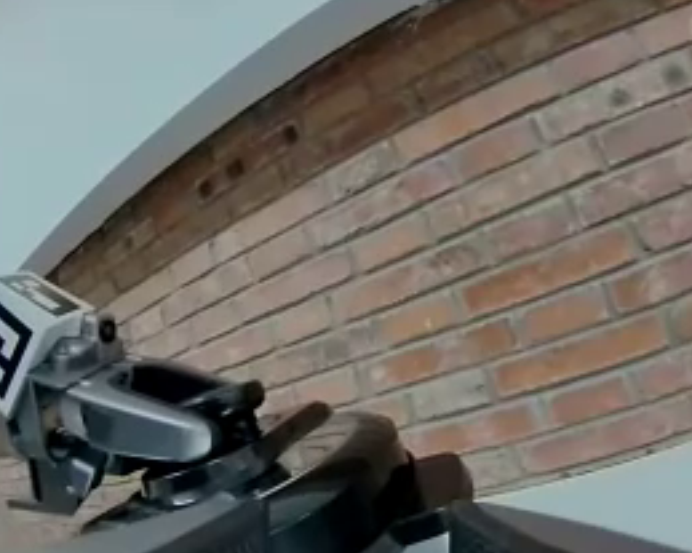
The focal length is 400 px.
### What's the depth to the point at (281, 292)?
64.9 centimeters

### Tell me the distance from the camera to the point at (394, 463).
21.6 centimeters

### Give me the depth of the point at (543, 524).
8.5 centimeters

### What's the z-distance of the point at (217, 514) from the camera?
9.2 centimeters

